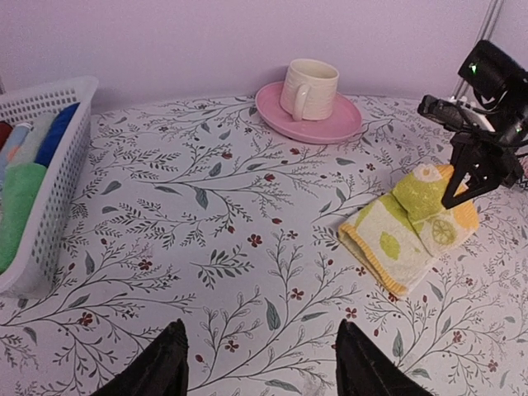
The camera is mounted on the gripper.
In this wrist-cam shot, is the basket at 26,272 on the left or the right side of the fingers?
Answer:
Left
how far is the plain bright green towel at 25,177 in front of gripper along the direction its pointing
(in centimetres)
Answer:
16.1 centimetres
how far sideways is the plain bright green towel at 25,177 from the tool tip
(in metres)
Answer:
Left 0.267 metres
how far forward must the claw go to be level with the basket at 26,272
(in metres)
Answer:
0.058 metres
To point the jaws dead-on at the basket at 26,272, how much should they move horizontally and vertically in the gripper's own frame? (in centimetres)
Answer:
Left 18.6 centimetres and down 4.0 centimetres
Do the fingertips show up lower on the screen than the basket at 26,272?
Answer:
Yes
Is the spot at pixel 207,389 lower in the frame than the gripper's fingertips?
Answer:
Yes
